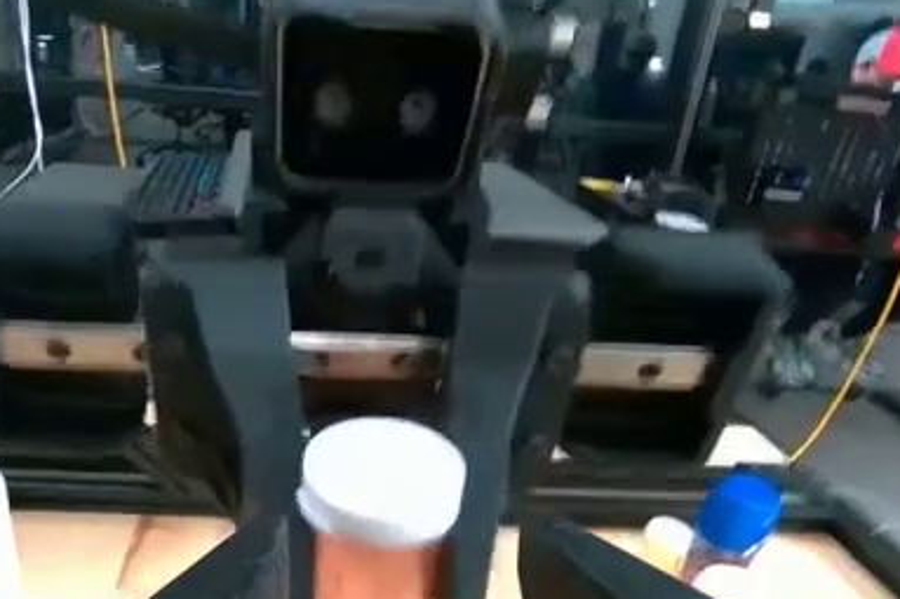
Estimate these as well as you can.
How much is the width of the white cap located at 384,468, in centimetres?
2.7 centimetres.
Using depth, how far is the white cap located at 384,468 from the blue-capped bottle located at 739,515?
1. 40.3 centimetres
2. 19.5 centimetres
1
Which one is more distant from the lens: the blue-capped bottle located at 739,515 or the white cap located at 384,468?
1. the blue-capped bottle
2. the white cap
1
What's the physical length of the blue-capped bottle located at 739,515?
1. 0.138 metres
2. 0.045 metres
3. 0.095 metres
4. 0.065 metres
4
